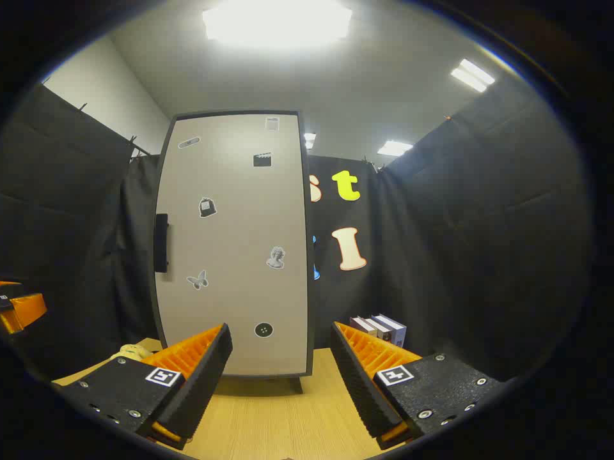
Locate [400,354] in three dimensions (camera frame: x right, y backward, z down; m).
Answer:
(0.057, -0.088, 0.079)

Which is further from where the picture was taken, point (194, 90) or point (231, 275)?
point (194, 90)

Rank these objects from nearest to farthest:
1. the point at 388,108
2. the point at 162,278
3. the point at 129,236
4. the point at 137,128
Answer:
the point at 162,278, the point at 129,236, the point at 137,128, the point at 388,108

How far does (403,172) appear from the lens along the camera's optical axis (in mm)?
951

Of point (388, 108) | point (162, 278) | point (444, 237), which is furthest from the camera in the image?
point (388, 108)

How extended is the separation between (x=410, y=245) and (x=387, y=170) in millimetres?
525

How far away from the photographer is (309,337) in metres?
0.436

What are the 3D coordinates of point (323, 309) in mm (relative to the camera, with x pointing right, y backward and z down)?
(112, -1174, 551)

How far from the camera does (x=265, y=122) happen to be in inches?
19.31

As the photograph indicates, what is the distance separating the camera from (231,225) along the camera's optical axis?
434 mm

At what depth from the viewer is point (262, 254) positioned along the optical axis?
0.439 metres

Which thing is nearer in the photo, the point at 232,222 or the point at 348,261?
the point at 232,222

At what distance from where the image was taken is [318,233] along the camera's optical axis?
51.04 inches

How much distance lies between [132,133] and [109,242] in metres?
1.725

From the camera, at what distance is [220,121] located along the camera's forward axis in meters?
0.467

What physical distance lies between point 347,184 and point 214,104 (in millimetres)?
2034

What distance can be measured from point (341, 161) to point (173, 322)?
1.478m

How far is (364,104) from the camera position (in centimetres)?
214.1

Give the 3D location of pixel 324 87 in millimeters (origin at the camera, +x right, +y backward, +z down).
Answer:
(274, -1832, -1868)

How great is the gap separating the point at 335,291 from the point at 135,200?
1437mm

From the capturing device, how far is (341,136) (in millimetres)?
2922

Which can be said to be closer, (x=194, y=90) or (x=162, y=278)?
(x=162, y=278)

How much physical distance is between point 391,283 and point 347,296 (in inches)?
13.45
